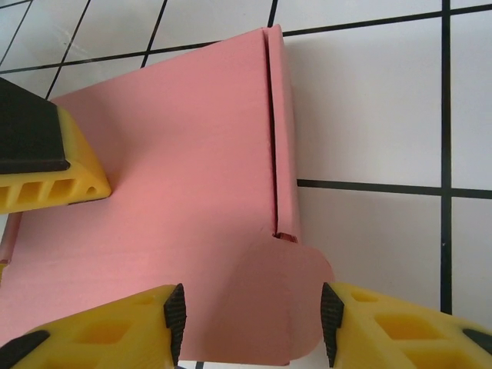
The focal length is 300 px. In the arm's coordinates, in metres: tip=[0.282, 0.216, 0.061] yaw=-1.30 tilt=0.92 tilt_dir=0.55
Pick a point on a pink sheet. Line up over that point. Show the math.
Pink sheet: pixel (177, 128)
Going straight down, the gripper lands at: (263, 301)
Offset right in the image ≈ -0.038 m
Offset up in the image ≈ 0.076 m
Image right, in the arm's axes = (cos(yaw), sin(yaw)) = (cos(-1.30), sin(-1.30)) = (0.267, -0.964)
Image up, in the arm's axes = (-sin(yaw), cos(yaw)) = (0.964, 0.267)
Move = offset right × image right + offset up × image up = -0.038 × (0.267, -0.964) + 0.076 × (0.964, 0.267) = (0.063, 0.057) m
New position = tip + move = (0.282, 0.216) + (0.063, 0.057) = (0.345, 0.273) m
Distance to move = √(0.063² + 0.057²) = 0.085 m
Already lined up (within 0.02 m)? 0.085 ≥ 0.02, so no
